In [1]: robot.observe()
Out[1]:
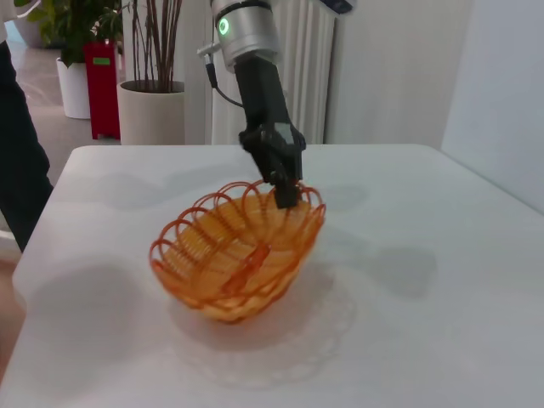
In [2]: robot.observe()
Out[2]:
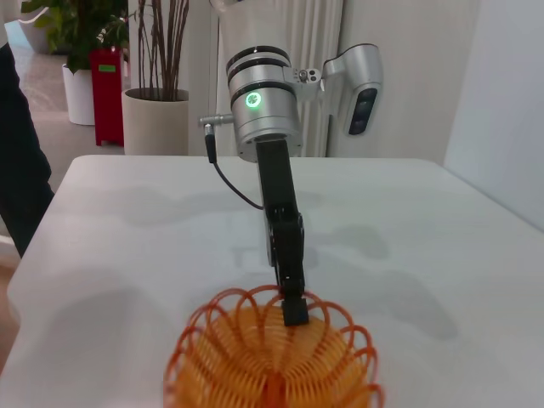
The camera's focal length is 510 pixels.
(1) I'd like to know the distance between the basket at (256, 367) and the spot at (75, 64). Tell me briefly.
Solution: ~280.0 centimeters
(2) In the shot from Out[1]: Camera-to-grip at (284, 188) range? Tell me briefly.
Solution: Roughly 46.2 centimeters from the viewpoint.
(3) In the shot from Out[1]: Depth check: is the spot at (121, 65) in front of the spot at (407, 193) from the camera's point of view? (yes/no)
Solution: no
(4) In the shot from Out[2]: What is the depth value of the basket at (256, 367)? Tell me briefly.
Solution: Approximately 33.7 centimeters.
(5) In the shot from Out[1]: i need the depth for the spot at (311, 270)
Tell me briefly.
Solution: Around 48.7 centimeters.
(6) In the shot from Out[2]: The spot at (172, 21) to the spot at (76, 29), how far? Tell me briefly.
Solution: Roughly 92.1 centimeters.
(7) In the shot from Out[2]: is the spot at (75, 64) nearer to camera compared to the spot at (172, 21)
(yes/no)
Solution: no
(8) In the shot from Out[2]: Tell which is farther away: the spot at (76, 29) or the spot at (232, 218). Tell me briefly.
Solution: The spot at (76, 29) is the more distant one.
